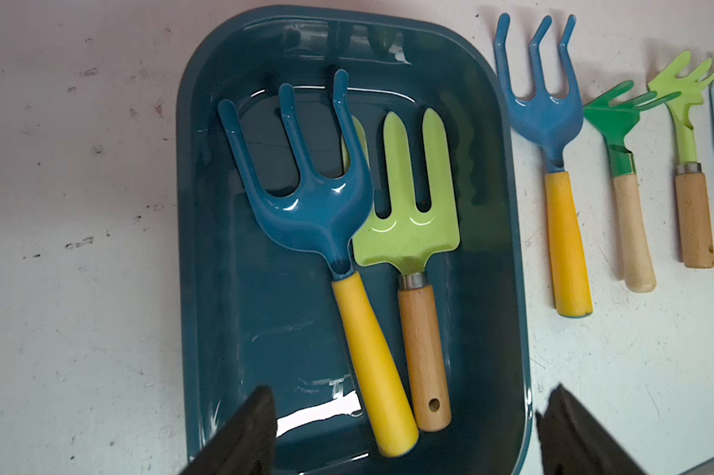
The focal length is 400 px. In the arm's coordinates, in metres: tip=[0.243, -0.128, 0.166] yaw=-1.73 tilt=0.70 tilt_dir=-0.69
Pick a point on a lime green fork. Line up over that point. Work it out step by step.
Lime green fork: pixel (412, 218)
Where the gripper would land: (306, 308)
Error right in the image ≈ 0.063 m
Error up in the image ≈ 0.051 m
Image right, in the arm's axes = (cos(yaw), sin(yaw)) = (cos(-1.73), sin(-1.73)) = (-0.159, -0.987)
Image up, in the arm's axes = (-sin(yaw), cos(yaw)) = (0.987, -0.159)
Move = error right · image right + error up · image up = 0.063 · (-0.159, -0.987) + 0.051 · (0.987, -0.159) = (0.040, -0.070) m
New position = tip + move = (0.243, -0.128) + (0.040, -0.070) = (0.283, -0.198) m
Length of the move = √(0.040² + (-0.070)²) = 0.081 m
Lined up before moving (within 0.02 m)? 0.081 ≥ 0.02, so no
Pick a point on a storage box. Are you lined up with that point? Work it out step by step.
Storage box: pixel (262, 329)
Where the gripper would land: (306, 308)
Error right in the image ≈ -0.025 m
Error up in the image ≈ -0.009 m
Image right, in the arm's axes = (cos(yaw), sin(yaw)) = (cos(-1.73), sin(-1.73)) = (-0.159, -0.987)
Image up, in the arm's axes = (-sin(yaw), cos(yaw)) = (0.987, -0.159)
Move = error right · image right + error up · image up = -0.025 · (-0.159, -0.987) + (-0.009) · (0.987, -0.159) = (-0.005, 0.026) m
New position = tip + move = (0.243, -0.128) + (-0.005, 0.026) = (0.238, -0.102) m
Length of the move = √((-0.005)² + 0.026²) = 0.026 m
Lined up (within 0.02 m)? 0.026 ≥ 0.02, so no
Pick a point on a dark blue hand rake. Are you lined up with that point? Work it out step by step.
Dark blue hand rake: pixel (306, 206)
Where the gripper would land: (306, 308)
Error right in the image ≈ -0.004 m
Error up in the image ≈ 0.056 m
Image right, in the arm's axes = (cos(yaw), sin(yaw)) = (cos(-1.73), sin(-1.73)) = (-0.159, -0.987)
Image up, in the arm's axes = (-sin(yaw), cos(yaw)) = (0.987, -0.159)
Move = error right · image right + error up · image up = -0.004 · (-0.159, -0.987) + 0.056 · (0.987, -0.159) = (0.056, -0.005) m
New position = tip + move = (0.243, -0.128) + (0.056, -0.005) = (0.299, -0.133) m
Length of the move = √(0.056² + (-0.005)²) = 0.056 m
Lined up (within 0.02 m)? 0.056 ≥ 0.02, so no
